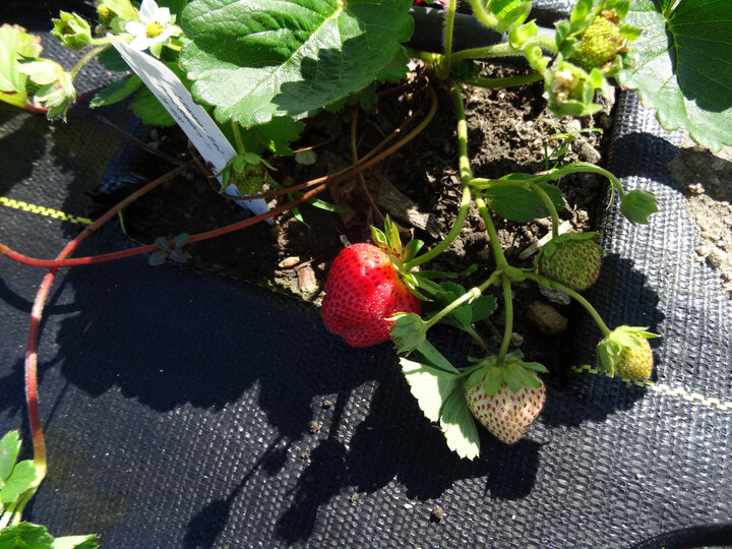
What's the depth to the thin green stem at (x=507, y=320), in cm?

23.9 centimetres.

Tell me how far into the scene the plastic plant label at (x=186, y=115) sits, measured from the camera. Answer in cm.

23.3 centimetres.

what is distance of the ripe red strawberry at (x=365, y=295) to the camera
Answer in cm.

23.8 centimetres.

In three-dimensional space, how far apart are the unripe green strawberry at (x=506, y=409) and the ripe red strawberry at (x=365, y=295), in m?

0.058 metres.

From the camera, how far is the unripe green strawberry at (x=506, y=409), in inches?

9.3 inches.

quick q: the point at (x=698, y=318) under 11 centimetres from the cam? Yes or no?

No.

